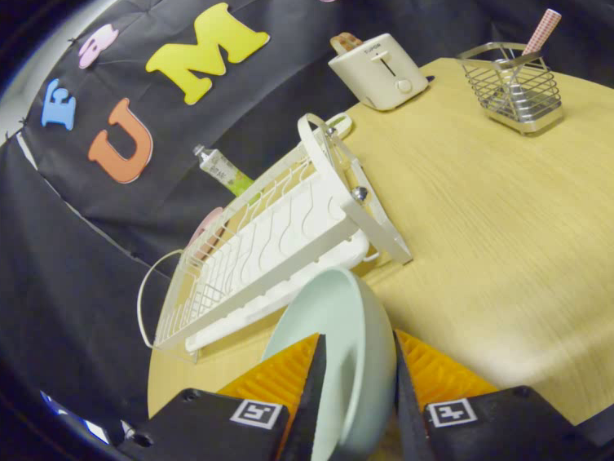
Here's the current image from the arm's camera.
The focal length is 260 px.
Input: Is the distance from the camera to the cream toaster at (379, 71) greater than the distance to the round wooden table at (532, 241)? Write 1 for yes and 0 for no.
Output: 1
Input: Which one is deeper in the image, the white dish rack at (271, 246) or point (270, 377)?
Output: the white dish rack at (271, 246)
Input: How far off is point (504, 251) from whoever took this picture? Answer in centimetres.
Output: Close to 14.1 centimetres.
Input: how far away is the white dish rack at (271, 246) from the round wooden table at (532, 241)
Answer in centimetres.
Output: Best guess: 30.8 centimetres.
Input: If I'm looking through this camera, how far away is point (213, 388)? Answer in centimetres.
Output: That's 28.4 centimetres.
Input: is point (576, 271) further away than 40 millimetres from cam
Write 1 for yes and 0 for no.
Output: 1
